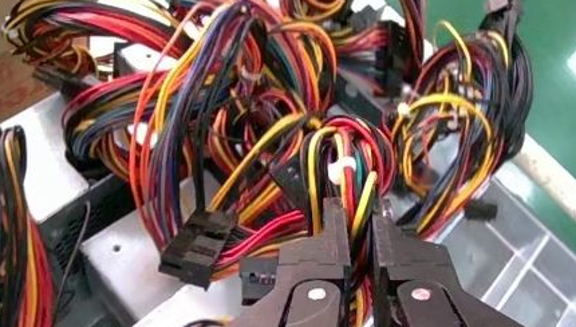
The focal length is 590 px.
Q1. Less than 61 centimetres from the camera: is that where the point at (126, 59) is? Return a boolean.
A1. true

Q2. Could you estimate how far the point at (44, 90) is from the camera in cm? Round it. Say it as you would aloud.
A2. fifty-six centimetres

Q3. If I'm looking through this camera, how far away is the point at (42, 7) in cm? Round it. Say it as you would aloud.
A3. thirty-five centimetres

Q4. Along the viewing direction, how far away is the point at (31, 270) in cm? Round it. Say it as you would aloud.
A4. twenty-two centimetres

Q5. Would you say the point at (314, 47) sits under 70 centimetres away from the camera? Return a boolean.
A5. true

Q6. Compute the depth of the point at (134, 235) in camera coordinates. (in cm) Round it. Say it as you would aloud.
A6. thirty-one centimetres

